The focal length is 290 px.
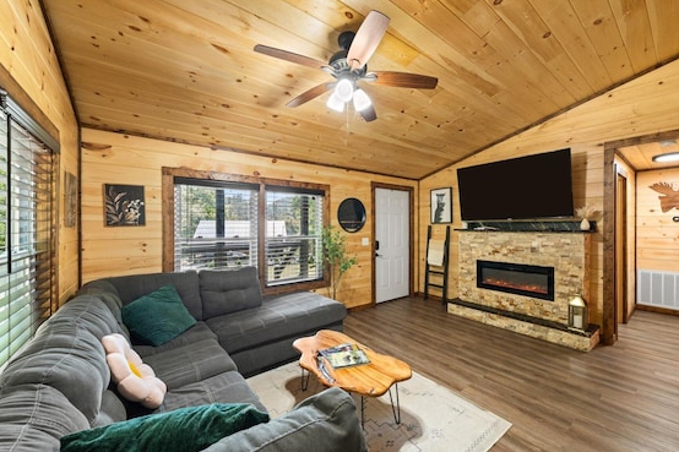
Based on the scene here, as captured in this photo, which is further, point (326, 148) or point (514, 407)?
point (326, 148)

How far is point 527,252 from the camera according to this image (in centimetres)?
368

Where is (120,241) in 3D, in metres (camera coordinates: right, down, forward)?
(-2.22, 0.17, 3.14)

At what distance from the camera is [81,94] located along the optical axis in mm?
2579

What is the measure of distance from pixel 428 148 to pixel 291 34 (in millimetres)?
2712

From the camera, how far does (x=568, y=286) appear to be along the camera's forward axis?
3318 millimetres

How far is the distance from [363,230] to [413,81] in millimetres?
3083

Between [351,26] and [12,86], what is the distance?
6.05ft

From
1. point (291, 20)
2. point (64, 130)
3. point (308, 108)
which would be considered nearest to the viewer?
point (291, 20)

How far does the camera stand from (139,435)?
0.85 metres

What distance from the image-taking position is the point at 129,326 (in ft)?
8.00

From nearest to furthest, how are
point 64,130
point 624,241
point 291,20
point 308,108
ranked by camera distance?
point 291,20, point 64,130, point 308,108, point 624,241

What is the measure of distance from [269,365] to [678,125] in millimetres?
4758

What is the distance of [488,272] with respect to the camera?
4149 millimetres

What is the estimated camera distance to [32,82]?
5.62ft

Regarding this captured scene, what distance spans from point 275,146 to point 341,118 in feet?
3.15

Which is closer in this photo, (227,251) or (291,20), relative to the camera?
(291,20)

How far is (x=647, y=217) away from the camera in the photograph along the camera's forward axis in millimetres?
4257

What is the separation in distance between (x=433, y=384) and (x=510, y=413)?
616 mm

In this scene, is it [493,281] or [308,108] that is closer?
[308,108]

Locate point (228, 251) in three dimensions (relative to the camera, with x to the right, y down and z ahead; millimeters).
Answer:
(-1382, 329, 3780)

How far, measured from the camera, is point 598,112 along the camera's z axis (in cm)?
321

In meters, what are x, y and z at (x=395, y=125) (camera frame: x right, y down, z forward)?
(0.70, -1.22, 3.51)
